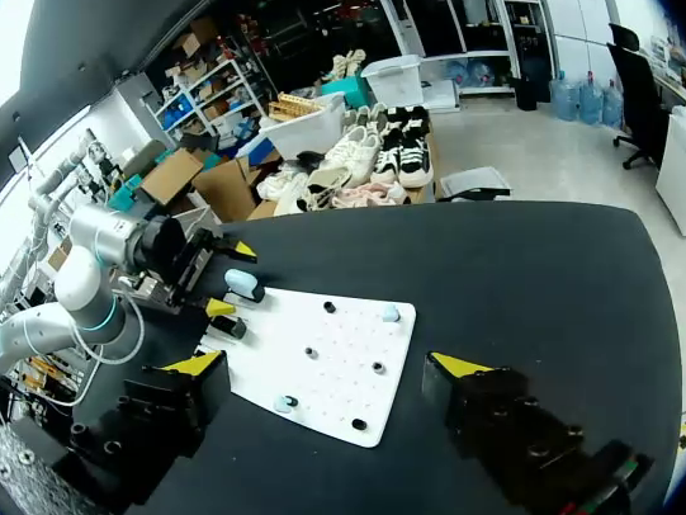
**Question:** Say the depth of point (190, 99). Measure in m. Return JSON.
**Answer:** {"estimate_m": 3.07}

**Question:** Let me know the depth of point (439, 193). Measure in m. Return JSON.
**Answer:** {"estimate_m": 1.43}

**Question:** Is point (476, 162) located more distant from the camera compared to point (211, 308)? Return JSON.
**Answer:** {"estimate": true}

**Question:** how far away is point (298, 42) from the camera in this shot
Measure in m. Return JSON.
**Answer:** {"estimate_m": 2.70}

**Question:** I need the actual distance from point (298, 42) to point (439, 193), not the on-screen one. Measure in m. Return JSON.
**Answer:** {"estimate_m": 3.04}

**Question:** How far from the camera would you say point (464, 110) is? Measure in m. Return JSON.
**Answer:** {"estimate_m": 2.23}

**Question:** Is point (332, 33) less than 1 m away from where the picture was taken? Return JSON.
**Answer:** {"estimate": false}

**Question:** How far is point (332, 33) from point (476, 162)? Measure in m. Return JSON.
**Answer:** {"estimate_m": 2.58}

